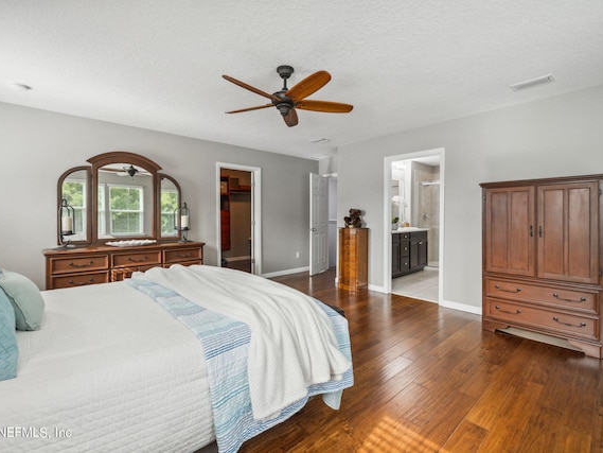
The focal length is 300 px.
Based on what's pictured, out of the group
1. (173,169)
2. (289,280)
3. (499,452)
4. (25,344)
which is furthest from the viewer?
(289,280)

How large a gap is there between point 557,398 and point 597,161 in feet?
7.91

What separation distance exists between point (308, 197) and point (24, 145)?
15.4 ft

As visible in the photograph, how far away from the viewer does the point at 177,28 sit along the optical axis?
2048 mm

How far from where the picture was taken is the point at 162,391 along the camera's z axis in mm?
1212

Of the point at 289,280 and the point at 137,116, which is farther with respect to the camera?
the point at 289,280

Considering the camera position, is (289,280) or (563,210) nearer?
(563,210)

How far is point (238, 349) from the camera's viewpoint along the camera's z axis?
1.42m

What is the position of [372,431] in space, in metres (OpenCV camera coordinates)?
(0.41, 1.19, 1.74)

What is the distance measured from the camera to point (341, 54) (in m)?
2.39

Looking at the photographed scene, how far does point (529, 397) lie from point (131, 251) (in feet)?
13.8

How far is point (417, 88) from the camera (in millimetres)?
3036

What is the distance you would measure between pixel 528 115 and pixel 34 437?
15.4 feet

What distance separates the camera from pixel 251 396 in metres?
1.39

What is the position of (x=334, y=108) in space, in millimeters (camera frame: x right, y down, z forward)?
(289, -1051, 2665)

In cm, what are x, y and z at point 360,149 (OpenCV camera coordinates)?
(102, -134, 518)

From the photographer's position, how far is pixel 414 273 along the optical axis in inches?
254

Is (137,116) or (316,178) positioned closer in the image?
(137,116)

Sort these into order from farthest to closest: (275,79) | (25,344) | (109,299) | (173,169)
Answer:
(173,169) > (275,79) > (109,299) > (25,344)

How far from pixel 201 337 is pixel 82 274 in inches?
116

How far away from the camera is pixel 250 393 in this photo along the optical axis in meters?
1.40

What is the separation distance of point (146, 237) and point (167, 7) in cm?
324

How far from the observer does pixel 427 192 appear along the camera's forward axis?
24.7ft
